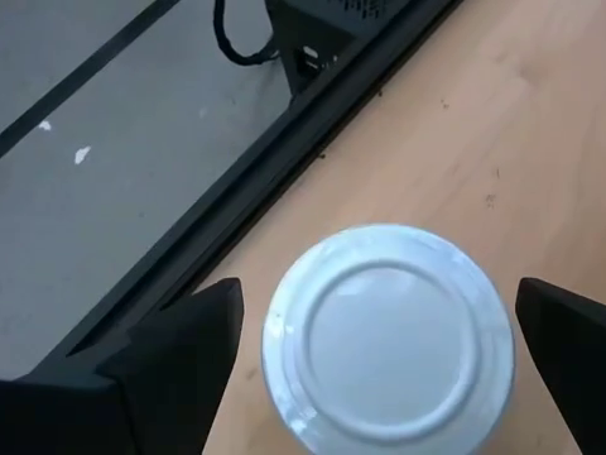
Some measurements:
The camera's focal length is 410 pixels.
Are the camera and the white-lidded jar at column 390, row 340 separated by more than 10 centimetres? no
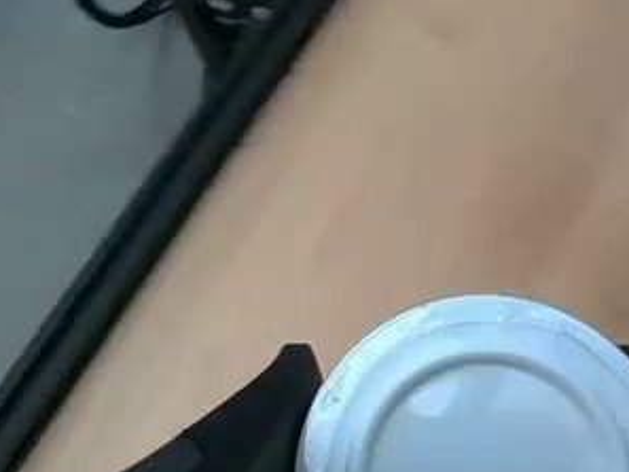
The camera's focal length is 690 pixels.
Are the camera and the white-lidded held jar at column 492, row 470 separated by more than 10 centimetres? no
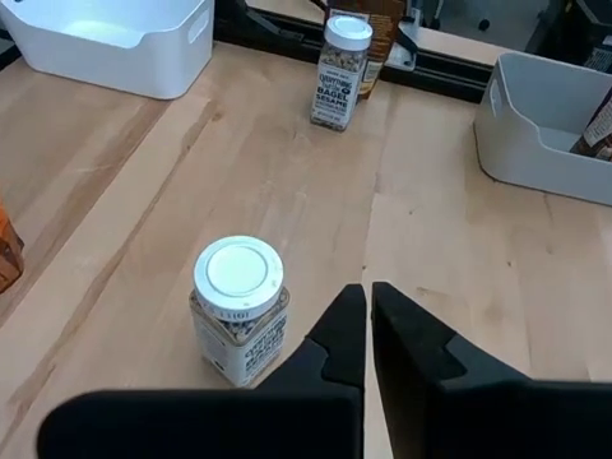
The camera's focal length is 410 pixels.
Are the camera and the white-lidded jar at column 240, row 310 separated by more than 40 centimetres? no
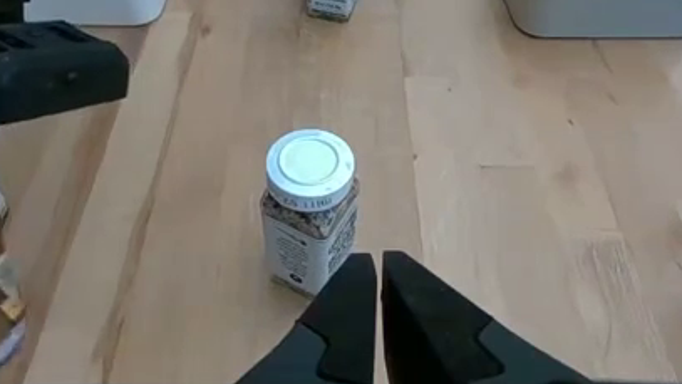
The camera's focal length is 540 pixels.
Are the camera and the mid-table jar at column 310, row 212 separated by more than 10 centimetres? yes
